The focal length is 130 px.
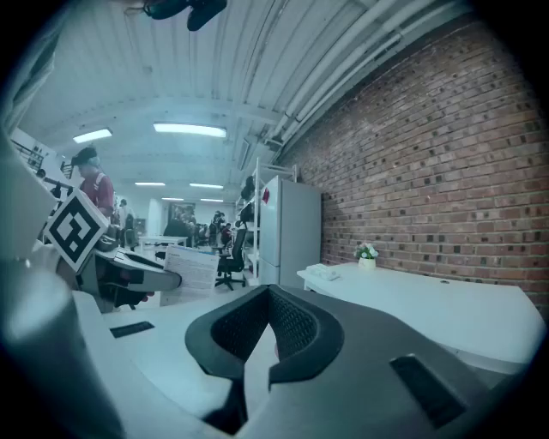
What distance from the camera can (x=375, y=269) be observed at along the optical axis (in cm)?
75.0

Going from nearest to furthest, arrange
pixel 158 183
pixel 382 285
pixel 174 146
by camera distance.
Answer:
pixel 382 285 < pixel 174 146 < pixel 158 183

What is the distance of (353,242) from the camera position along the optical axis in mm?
1026

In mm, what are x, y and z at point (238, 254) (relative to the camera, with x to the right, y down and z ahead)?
(-558, 540, 1979)

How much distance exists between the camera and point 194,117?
155.1 cm

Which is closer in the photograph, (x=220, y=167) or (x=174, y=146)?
(x=174, y=146)

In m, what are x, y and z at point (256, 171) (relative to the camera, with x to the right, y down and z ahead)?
(-0.219, -0.606, 1.574)

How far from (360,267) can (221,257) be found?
1.818 m

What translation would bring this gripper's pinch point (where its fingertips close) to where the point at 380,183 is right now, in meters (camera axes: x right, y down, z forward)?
(0.810, -0.327, 0.701)

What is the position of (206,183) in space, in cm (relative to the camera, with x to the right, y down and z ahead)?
(-225.0, -119.7, 394.5)

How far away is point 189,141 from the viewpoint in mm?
2164

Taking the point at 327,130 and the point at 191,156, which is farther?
the point at 191,156

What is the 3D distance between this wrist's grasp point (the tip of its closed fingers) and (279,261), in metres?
1.091

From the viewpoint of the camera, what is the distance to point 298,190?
1225 millimetres

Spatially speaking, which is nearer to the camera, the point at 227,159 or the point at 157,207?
the point at 227,159

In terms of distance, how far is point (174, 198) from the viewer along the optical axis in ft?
12.589

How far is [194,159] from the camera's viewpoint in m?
2.771

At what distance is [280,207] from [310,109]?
4.034ft

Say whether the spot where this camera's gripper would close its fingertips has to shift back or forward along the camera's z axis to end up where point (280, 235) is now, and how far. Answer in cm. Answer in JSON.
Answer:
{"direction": "forward", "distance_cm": 104.6}

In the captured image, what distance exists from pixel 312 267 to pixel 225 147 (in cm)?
282.0

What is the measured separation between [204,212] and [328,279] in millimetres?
4349

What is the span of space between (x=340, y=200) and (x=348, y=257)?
54.3cm

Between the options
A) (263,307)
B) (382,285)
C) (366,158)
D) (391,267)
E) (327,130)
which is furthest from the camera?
(327,130)

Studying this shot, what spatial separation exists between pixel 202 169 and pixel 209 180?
72.9 centimetres

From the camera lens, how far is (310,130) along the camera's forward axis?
1.561 m

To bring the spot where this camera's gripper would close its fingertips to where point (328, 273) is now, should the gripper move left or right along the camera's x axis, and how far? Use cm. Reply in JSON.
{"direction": "right", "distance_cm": 30.5}

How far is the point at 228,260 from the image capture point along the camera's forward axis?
1.960 m
